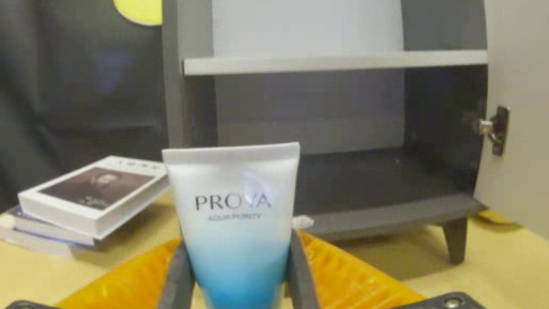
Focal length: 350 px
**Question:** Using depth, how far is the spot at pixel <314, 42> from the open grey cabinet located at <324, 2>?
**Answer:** 33 mm.

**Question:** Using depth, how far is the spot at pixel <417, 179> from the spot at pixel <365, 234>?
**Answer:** 67 mm.

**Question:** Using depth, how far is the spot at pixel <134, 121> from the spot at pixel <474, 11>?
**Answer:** 305 mm.

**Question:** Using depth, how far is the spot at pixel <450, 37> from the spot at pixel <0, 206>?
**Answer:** 497 mm.

